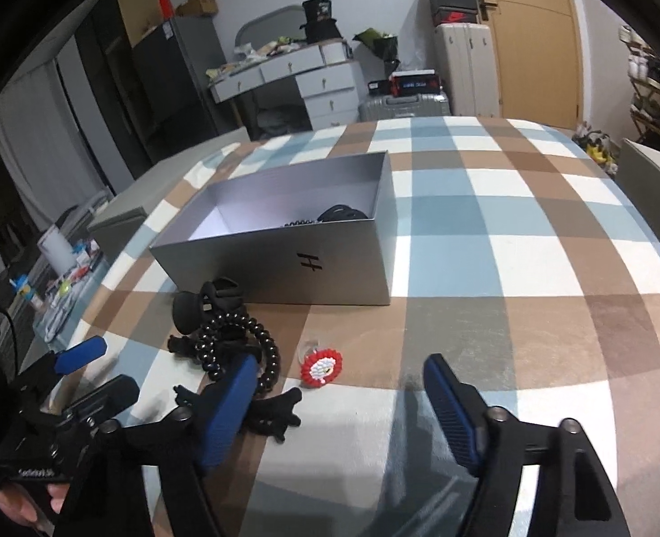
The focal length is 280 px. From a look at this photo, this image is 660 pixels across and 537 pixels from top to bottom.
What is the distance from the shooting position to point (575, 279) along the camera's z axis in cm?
13.5

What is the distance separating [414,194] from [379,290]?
139mm

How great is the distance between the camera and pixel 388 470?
0.324 ft

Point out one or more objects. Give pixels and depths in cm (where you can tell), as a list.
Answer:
- open grey rectangular cardboard box [290, 259]: 16.1 cm
- flat black toothed clip [267, 414]: 12.5 cm
- red-and-white beaded ring [321, 367]
- black spiral hair tie [240, 345]

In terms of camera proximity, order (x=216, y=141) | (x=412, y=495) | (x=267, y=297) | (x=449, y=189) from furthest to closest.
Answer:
(x=216, y=141) → (x=449, y=189) → (x=267, y=297) → (x=412, y=495)

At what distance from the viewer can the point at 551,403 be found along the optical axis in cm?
9.2

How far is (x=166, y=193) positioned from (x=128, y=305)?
0.834 feet

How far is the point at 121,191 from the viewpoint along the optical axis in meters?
2.356

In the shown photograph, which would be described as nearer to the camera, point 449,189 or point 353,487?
point 353,487

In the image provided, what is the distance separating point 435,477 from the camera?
0.090 metres

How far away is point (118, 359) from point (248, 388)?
204 millimetres

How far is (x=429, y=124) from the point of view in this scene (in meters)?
0.419

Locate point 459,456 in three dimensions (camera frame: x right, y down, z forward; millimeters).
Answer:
(39, 56, 62)

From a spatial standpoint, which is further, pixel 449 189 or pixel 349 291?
pixel 449 189

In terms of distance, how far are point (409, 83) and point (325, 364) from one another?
55.14 inches

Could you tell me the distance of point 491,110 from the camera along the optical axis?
3.859ft

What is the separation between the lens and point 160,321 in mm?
220

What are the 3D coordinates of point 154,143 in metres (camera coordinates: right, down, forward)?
(-1.571, -1.136, 1.923)
